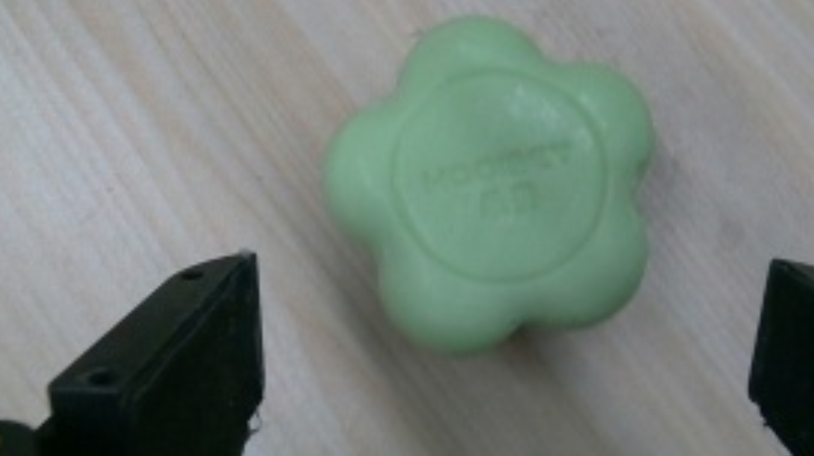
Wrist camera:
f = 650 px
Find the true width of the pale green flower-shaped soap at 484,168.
5.8 cm
